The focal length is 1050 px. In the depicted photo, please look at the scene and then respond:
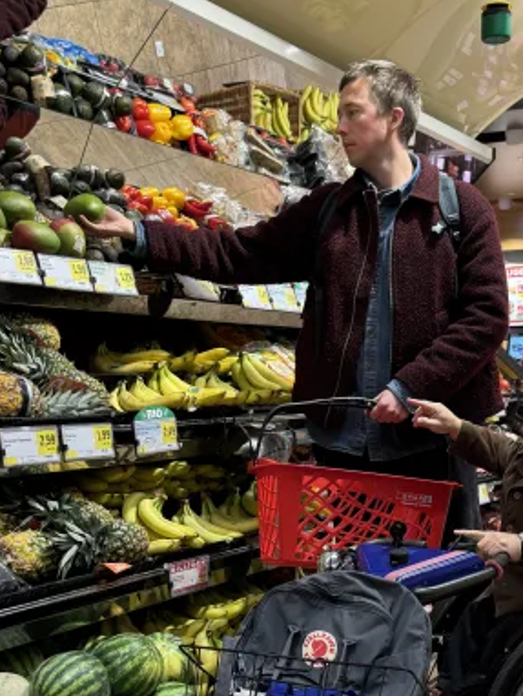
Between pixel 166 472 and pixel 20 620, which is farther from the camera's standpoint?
pixel 166 472

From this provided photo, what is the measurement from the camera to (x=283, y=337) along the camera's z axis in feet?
13.5

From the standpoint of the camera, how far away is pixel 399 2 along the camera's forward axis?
3.75m

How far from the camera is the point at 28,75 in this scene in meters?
3.18

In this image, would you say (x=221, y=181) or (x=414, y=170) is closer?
(x=414, y=170)

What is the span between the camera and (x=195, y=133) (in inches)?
150

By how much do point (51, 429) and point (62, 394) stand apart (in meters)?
0.18

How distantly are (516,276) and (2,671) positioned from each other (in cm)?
1579

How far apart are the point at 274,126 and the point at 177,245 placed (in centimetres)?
177

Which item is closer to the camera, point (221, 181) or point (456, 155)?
point (221, 181)

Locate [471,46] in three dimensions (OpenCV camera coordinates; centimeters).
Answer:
(81, -115, 422)

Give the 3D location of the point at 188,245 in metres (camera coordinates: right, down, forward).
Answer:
(-0.21, -0.29, 3.10)

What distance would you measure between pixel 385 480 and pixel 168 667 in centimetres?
93

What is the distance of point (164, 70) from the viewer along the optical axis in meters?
5.07

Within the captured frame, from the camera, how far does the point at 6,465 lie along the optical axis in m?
2.55

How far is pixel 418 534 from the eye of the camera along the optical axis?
2.38 m

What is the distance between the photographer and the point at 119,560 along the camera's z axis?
2803 millimetres

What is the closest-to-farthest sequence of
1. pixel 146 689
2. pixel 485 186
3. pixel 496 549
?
pixel 496 549 → pixel 146 689 → pixel 485 186

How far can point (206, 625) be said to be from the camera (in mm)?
3291

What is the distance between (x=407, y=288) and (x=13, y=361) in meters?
1.06

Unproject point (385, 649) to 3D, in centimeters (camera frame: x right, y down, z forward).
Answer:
(23, 55, 186)

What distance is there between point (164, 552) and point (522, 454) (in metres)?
1.06

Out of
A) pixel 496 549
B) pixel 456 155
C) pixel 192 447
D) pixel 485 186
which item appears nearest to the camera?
pixel 496 549
